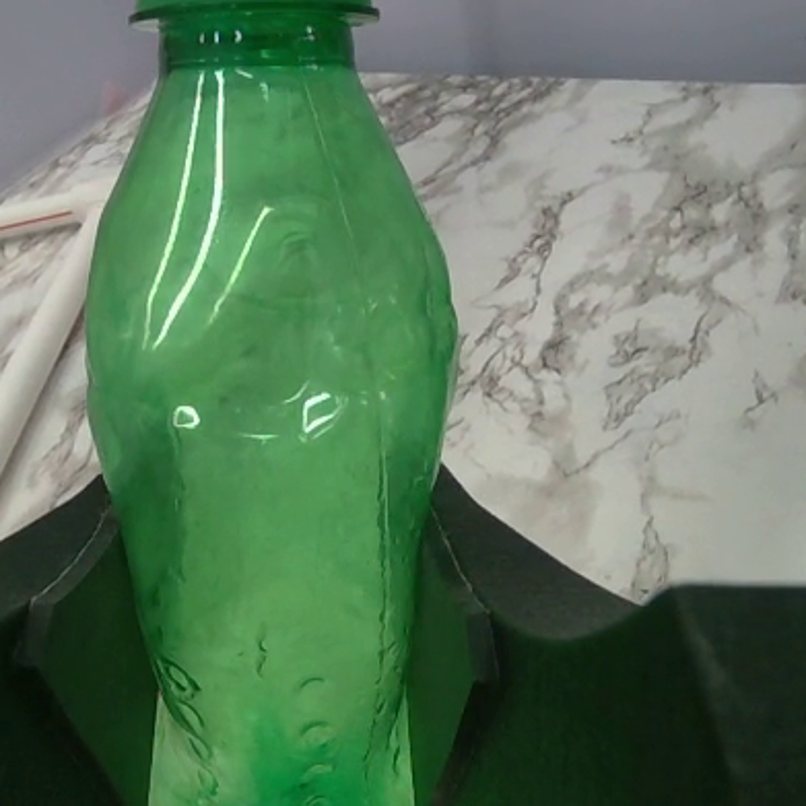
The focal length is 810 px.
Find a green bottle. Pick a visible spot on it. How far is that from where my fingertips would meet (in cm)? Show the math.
Where the fingertips would meet: pixel (287, 455), depth ~ 14.9 cm
Green bottle: pixel (273, 320), depth ~ 9.3 cm
Forward = object depth - fingertip depth = 9.3 - 14.9 = -5.6 cm
Right of the fingertips ~ 0.1 cm
Down from the fingertips ~ -2.2 cm
Total distance = sqrt(forward**2 + right**2 + down**2) = sqrt((-5.6)**2 + 0.1**2 + (-2.2)**2) = 6.0 cm
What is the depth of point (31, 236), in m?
0.666
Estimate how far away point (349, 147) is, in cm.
10.0
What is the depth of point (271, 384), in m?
0.093
